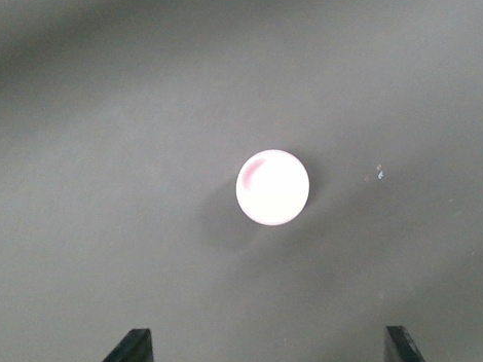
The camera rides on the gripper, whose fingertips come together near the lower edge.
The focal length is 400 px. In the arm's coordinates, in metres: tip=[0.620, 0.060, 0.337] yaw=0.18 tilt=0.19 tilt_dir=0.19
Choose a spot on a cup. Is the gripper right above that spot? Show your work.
Cup: at (272, 186)
Going straight down, the gripper lands at: (236, 230)
Offset right in the picture ≈ 0.039 m
Offset up in the picture ≈ 0.056 m
Picture right, in the arm's axes = (cos(yaw), sin(yaw)) = (cos(0.18), sin(0.18)) = (0.984, 0.179)
Picture up, in the arm's axes = (-sin(yaw), cos(yaw)) = (-0.179, 0.984)
Move = offset right × picture right + offset up × picture up = 0.039 × (0.984, 0.179) + 0.056 × (-0.179, 0.984) = (0.028, 0.062) m
New position = tip + move = (0.620, 0.060) + (0.028, 0.062) = (0.648, 0.122) m
Length of the move = √(0.028² + 0.062²) = 0.068 m
Lined up (within 0.02 m)? 0.068 ≥ 0.02, so no
